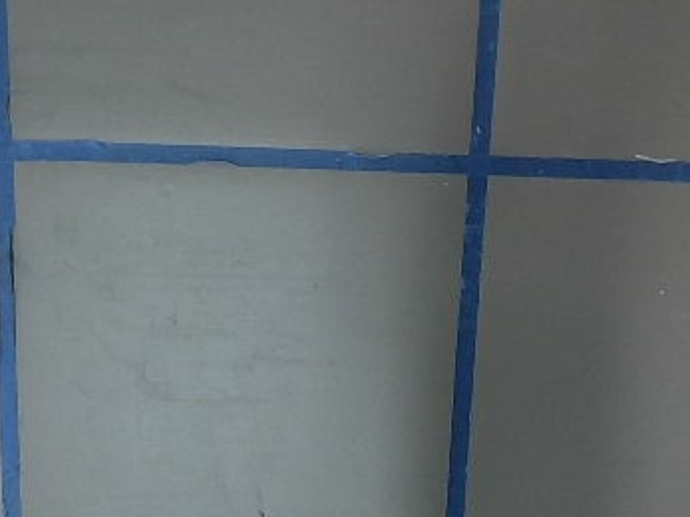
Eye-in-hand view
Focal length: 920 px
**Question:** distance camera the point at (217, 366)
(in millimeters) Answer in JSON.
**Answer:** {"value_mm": 480}

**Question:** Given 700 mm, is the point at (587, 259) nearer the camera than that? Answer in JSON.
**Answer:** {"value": true}

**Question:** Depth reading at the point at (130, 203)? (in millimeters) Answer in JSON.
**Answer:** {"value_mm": 467}

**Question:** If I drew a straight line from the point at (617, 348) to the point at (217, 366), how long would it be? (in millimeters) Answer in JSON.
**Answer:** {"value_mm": 207}

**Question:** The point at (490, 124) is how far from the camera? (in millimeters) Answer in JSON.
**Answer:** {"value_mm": 459}

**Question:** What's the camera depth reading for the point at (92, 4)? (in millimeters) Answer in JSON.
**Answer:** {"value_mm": 452}

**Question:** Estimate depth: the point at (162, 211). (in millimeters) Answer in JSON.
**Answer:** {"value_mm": 468}

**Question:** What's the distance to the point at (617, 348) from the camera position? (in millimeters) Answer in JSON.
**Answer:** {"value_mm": 476}

